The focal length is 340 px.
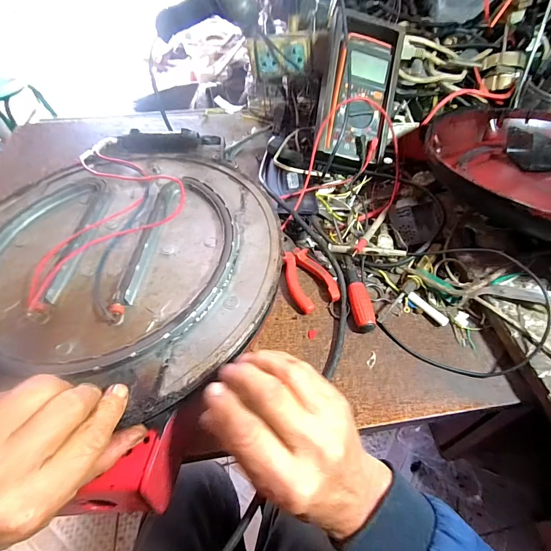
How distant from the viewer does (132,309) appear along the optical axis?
314mm

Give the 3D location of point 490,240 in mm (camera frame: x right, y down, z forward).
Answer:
(271, -44, 411)

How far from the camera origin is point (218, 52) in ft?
6.11

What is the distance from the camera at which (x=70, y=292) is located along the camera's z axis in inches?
13.09

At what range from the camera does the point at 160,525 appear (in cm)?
55.3

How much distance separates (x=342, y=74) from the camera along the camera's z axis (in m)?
0.50

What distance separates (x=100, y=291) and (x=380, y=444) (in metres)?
0.96

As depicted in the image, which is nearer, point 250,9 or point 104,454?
point 104,454

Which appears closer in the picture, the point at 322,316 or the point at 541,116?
the point at 322,316

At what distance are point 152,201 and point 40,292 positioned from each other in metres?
0.14

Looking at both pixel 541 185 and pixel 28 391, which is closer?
pixel 28 391

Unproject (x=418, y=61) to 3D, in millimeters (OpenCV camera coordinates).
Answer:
(252, -375, 584)

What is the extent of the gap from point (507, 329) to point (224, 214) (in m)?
0.32

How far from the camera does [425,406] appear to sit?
326 mm

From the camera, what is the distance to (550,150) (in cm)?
39.1

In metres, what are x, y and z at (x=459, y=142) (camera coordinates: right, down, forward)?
(0.270, -0.195, 0.481)

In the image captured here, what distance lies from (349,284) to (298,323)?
76 millimetres

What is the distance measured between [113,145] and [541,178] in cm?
56.0

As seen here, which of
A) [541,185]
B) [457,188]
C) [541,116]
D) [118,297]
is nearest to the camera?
[118,297]

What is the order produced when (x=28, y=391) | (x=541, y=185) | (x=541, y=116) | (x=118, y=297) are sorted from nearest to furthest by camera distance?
(x=28, y=391)
(x=118, y=297)
(x=541, y=185)
(x=541, y=116)

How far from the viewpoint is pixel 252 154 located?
595 millimetres

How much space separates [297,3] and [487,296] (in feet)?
1.70

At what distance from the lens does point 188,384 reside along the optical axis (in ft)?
0.87
